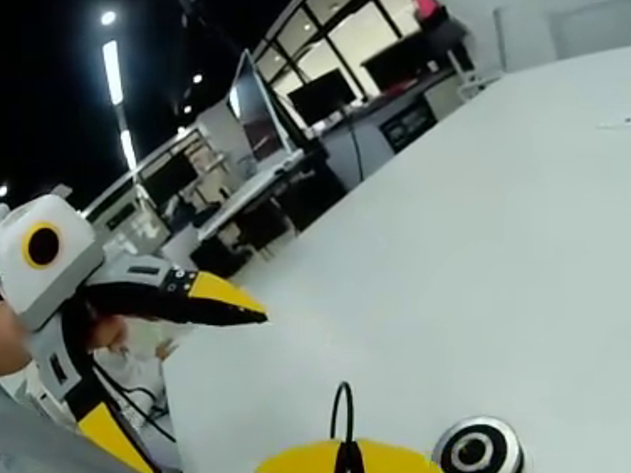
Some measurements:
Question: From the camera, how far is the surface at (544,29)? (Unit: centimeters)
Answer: 120.2

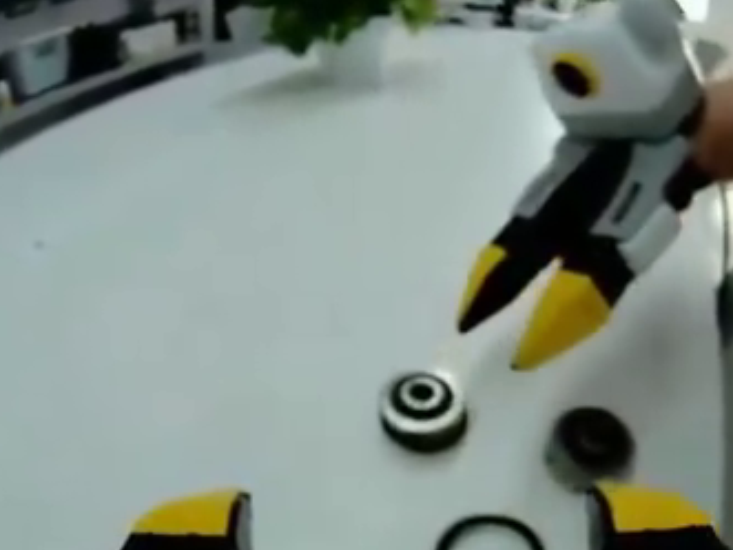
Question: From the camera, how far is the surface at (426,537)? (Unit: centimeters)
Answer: 17.6

